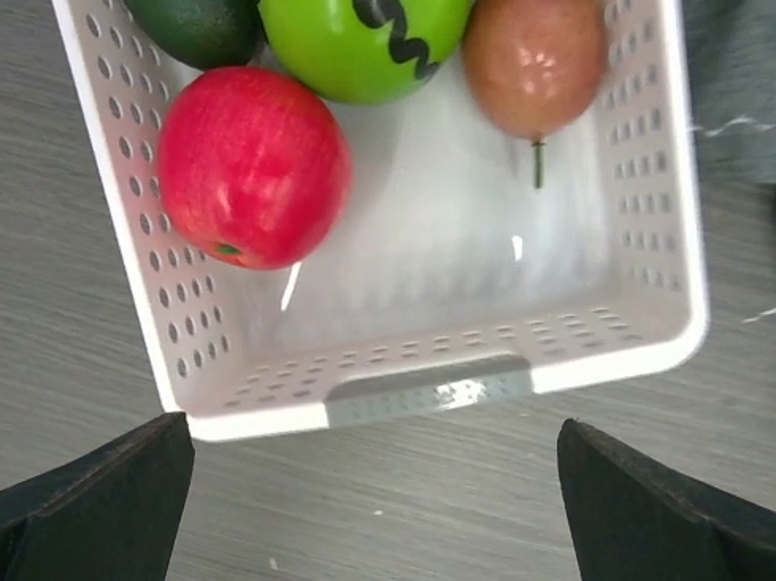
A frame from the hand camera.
Question: Rotate this picture by 180°. Which side is the red apple at [253, 156] on relative to the food at [535, 43], left or right?
Answer: right

Question: If the two vertical halves of the frame changed places, would the food at [535, 43] be found to the right of the centre line?
Answer: no

